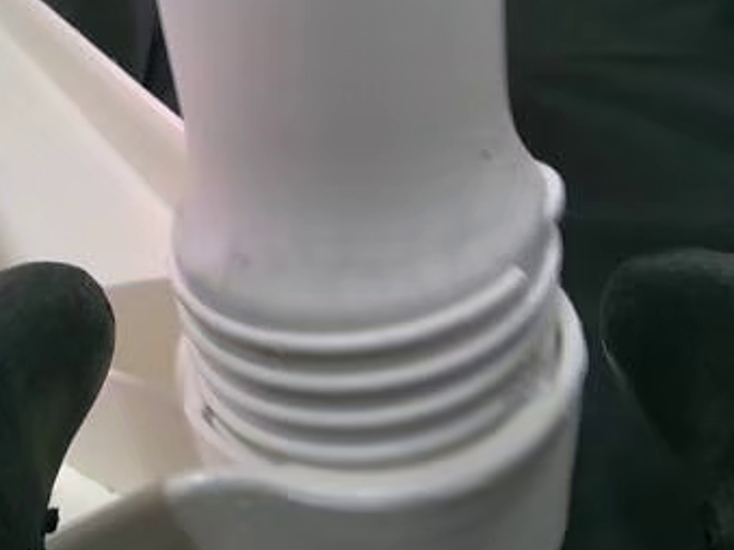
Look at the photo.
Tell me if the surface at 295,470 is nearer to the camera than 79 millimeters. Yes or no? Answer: no
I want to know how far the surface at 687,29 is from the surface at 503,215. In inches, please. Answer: They're about 8.9 inches apart.
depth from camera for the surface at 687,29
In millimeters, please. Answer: 290 millimeters or so.
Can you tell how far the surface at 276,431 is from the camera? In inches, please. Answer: Roughly 4.1 inches.
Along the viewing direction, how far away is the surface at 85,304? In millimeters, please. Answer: I'd say 90 millimeters.
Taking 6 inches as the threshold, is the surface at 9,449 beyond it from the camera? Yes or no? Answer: no
